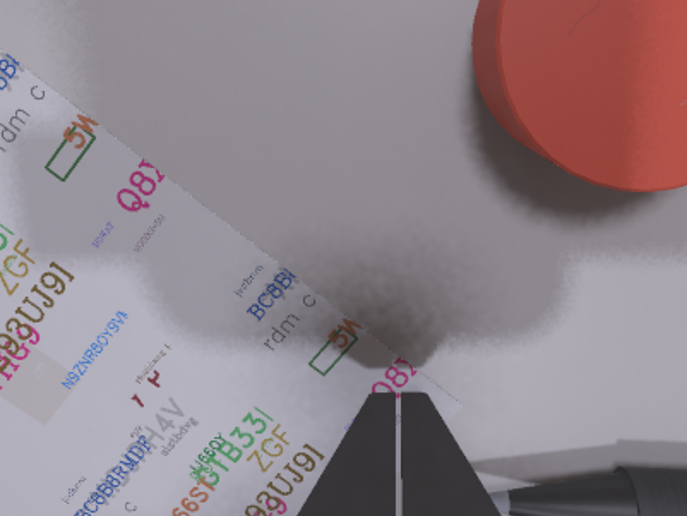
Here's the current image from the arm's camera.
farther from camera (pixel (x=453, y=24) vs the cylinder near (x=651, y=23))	pixel (x=453, y=24)
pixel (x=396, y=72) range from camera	11.0 cm
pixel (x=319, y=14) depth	10.8 cm
